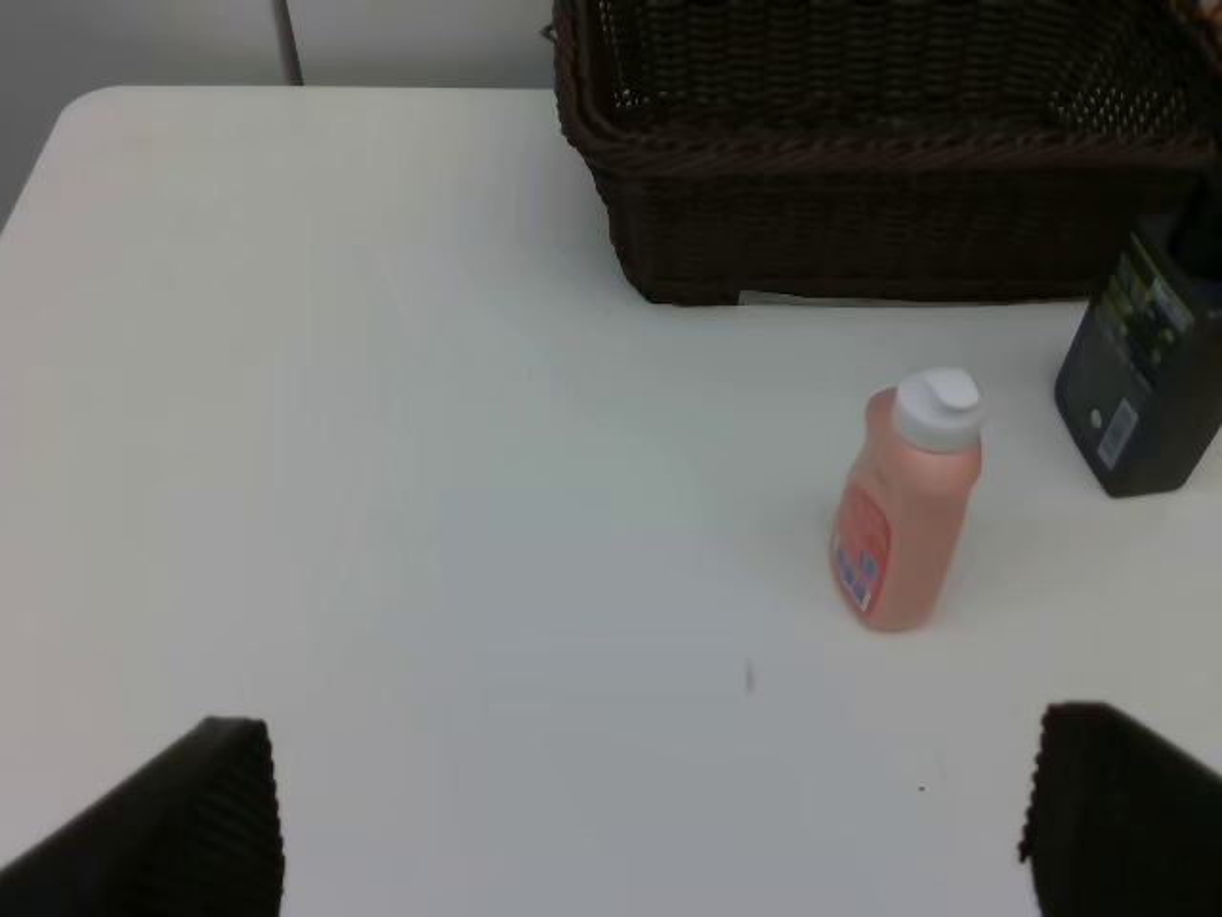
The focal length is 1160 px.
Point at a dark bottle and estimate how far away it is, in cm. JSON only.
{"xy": [1138, 383], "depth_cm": 45.1}
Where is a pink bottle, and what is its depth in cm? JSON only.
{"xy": [913, 472], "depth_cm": 37.9}
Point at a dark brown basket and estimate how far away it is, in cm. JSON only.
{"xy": [808, 148], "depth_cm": 47.0}
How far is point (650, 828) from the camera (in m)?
0.39
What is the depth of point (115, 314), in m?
0.55
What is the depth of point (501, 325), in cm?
54.8
